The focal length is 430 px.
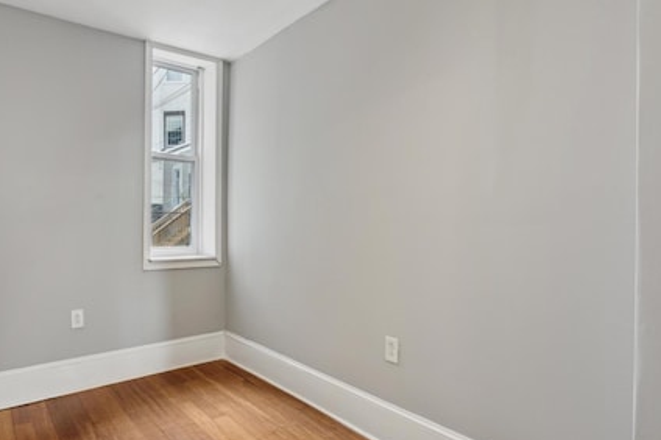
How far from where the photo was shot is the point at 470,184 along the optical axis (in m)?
1.88

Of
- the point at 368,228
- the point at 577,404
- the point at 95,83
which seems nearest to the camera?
the point at 577,404

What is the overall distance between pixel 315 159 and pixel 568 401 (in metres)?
1.68

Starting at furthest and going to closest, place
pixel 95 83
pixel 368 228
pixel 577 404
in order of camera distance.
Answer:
pixel 95 83
pixel 368 228
pixel 577 404

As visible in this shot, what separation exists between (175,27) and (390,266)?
6.96 feet

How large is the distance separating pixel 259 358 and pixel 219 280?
72cm

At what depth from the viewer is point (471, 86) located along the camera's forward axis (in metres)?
1.87

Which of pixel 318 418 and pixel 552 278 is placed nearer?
pixel 552 278

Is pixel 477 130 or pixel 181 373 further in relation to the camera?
pixel 181 373

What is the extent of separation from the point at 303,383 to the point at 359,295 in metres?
0.76

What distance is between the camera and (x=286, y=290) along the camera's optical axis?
287cm

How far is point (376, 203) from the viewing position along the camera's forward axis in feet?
7.44

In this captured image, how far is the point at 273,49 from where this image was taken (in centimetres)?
297

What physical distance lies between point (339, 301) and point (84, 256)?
1.71 metres

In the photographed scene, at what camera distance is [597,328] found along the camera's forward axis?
155cm

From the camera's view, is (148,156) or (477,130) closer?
(477,130)

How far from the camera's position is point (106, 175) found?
280 cm

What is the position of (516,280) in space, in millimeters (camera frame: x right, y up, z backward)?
(698, -226, -1752)

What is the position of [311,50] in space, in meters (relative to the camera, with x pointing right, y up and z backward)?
(-0.13, 1.06, -2.66)

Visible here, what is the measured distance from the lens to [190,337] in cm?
323

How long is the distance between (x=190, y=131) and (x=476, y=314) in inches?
103

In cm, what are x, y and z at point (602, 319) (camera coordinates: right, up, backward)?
(88, -32, -154)

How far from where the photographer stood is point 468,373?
190cm
